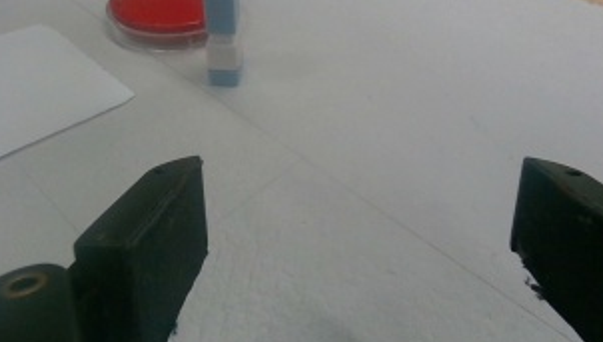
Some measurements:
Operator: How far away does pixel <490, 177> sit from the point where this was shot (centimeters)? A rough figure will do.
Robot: 20 centimeters.
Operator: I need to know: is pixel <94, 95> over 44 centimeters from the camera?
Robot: No.
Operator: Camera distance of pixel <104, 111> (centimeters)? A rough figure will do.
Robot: 22 centimeters.
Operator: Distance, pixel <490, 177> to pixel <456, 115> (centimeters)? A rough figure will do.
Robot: 5 centimeters.
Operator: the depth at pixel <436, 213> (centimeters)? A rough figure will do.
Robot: 19 centimeters.
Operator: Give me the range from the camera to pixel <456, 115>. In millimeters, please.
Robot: 233 millimeters.
